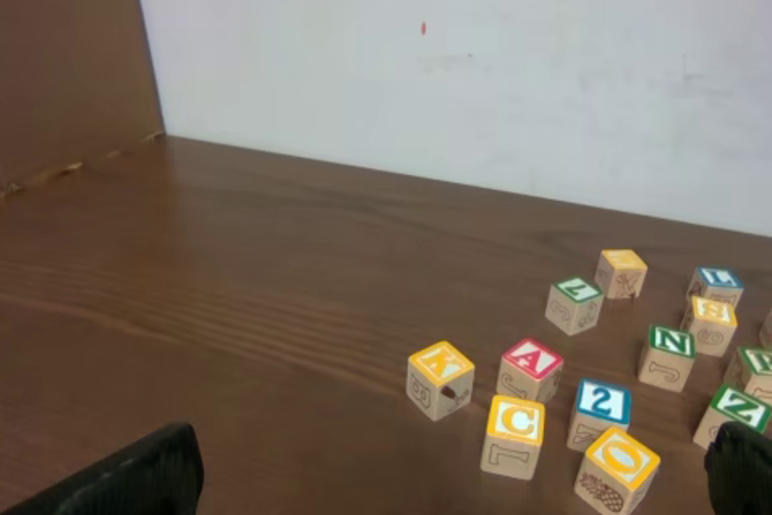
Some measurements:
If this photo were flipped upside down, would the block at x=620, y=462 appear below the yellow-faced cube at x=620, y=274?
no
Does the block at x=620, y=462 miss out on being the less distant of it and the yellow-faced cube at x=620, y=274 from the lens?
no
